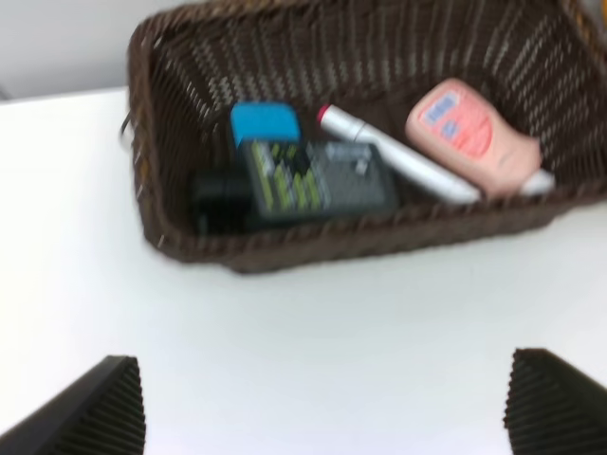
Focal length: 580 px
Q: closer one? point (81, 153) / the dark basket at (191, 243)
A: the dark basket at (191, 243)
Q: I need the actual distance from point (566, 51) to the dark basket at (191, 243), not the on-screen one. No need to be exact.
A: roughly 11 inches
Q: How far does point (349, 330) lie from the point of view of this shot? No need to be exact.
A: roughly 16 inches
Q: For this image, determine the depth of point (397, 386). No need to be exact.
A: roughly 15 inches
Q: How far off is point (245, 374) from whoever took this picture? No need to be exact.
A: roughly 16 inches
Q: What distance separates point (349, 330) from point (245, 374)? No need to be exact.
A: roughly 3 inches
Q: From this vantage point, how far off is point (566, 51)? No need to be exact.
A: roughly 16 inches
